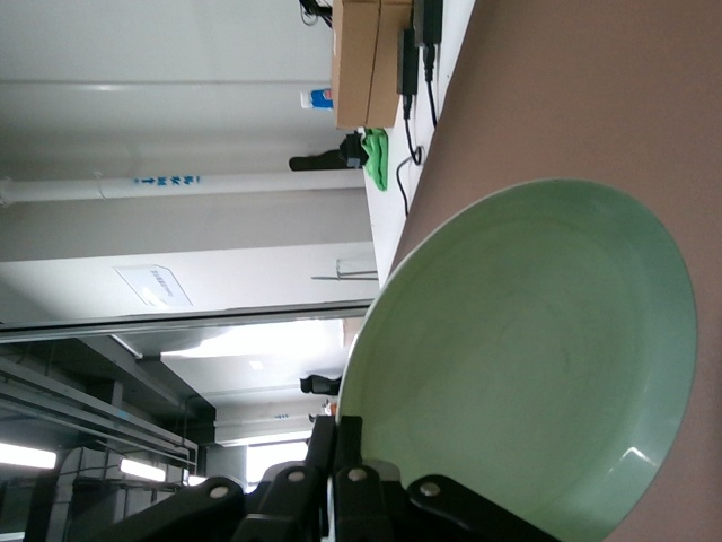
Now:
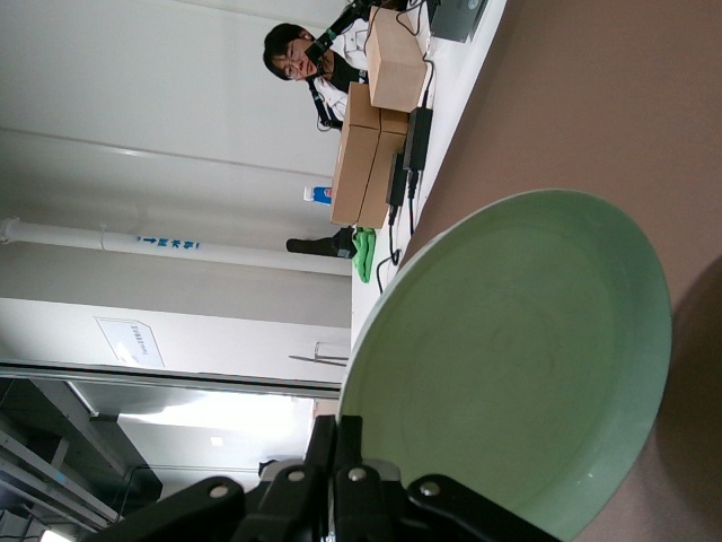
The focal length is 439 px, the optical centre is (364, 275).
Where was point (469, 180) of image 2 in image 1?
[515, 35]
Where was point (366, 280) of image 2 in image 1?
[383, 188]
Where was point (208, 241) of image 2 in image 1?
[207, 172]
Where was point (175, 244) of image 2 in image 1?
[175, 181]
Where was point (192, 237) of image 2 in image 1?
[190, 171]
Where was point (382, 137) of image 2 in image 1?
[384, 11]
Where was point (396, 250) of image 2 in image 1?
[417, 147]
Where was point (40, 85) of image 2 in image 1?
out of view
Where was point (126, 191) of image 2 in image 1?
[112, 132]
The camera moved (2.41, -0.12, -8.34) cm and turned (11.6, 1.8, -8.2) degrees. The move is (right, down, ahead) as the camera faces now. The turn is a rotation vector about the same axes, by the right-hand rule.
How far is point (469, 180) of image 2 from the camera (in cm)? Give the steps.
In image 1: (515, 35)
Lens distortion: small
Corrected for the turn = (515, 35) rotated by (-11.6, -1.8, 8.2) degrees = (512, 162)
Parallax in x = 512 - 469 = 43 px
Pixels from centre = 512 - 364 = 148 px
Depth = (focal length × move right - pixels from centre × move ahead) / parallax = (439 × 2.41 - 148 × (-8.34)) / 43 = (1057.99 - (-1234.32)) / 43 = 2292.31 / 43 = 53.3 cm
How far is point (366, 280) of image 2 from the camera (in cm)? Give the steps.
In image 1: (383, 188)
Lens distortion: small
Corrected for the turn = (383, 188) rotated by (-11.6, -1.8, 8.2) degrees = (375, 280)
Parallax in x = 375 - 366 = 9 px, too small to triangulate
Depth ≈ 122.6 cm
